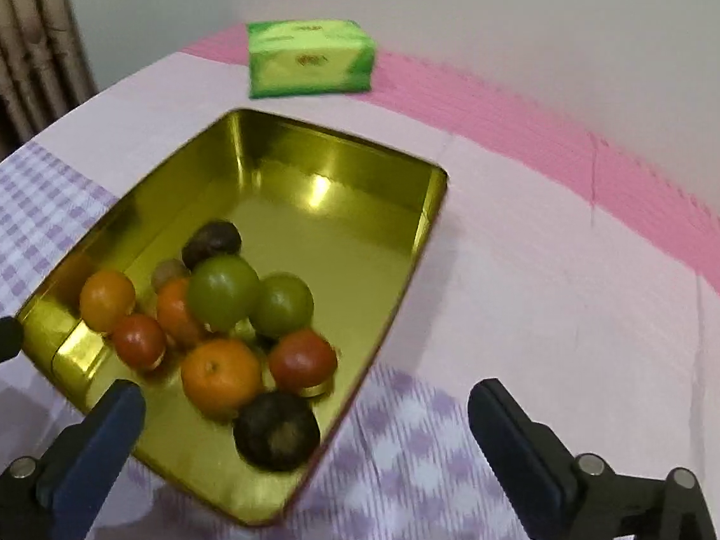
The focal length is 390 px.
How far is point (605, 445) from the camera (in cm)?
16.9
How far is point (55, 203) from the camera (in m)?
0.297
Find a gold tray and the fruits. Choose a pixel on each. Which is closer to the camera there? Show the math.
Gold tray: pixel (342, 168), depth: about 28.4 cm
Fruits: pixel (223, 291), depth: about 17.8 cm
Compare the depths: 17.8 < 28.4
Closer to the camera: fruits
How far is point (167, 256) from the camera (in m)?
0.255
